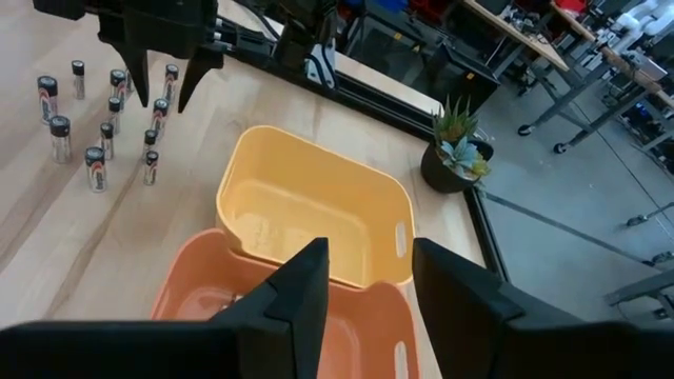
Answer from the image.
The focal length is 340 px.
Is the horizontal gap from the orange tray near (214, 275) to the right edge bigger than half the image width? yes
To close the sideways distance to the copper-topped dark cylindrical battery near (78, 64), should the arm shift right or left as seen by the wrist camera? left
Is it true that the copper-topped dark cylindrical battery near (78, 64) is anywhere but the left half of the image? no
